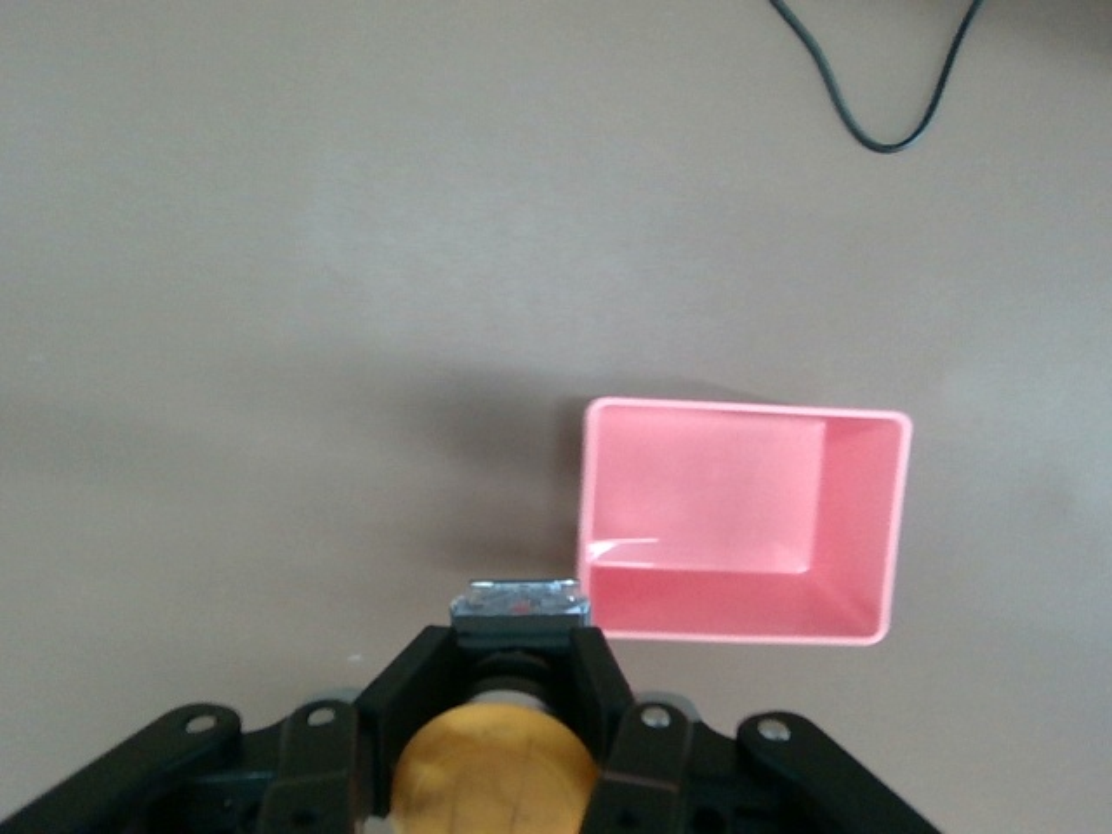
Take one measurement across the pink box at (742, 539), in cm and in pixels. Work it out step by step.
Real size ≈ 12.3 cm
Opposite edges: (738, 640), (749, 404)
Size in the image = √((749 − 738)² + (640 − 404)²) = 236 px
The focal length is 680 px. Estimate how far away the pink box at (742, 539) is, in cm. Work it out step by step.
Distance from the camera = focal length × real size ÷ size in the image = 680 × 12.3 ÷ 236 = 35.4 cm
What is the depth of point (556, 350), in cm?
35.6
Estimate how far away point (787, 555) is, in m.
0.374
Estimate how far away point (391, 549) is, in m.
0.366
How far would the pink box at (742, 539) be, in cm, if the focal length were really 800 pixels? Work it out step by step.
Distance from the camera = focal length × real size ÷ size in the image = 800 × 12.3 ÷ 236 = 41.7 cm
